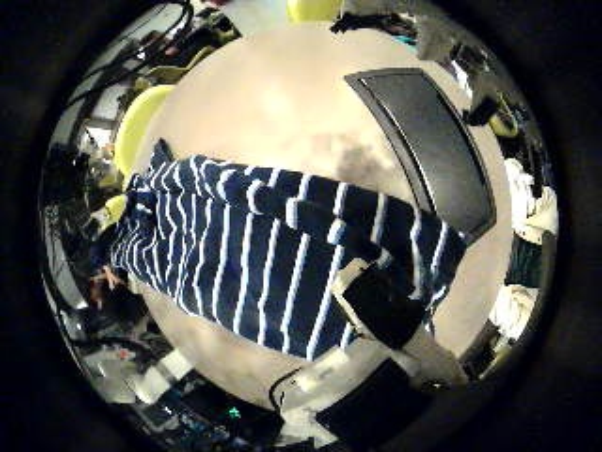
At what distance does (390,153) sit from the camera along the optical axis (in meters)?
0.108

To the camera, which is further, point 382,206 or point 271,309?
point 271,309

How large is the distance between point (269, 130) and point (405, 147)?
138 millimetres

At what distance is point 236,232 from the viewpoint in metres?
0.133

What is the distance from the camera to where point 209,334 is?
0.178m

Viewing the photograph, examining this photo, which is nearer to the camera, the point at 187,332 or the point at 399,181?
the point at 399,181

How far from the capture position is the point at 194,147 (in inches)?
6.44

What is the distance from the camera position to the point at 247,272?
0.131 m

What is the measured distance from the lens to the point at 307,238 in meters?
0.084

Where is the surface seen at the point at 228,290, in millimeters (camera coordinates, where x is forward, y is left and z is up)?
(130, 70, -71)

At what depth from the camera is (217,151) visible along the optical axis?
0.153 metres

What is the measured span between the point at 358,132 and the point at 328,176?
0.053 meters

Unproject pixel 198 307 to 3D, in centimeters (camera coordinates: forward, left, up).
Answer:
(13.3, 11.8, -10.3)

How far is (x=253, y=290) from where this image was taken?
5.08 inches

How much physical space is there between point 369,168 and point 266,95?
0.493 ft

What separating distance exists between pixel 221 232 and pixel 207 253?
0.097ft

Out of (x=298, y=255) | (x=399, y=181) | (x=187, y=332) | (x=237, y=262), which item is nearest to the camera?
(x=298, y=255)
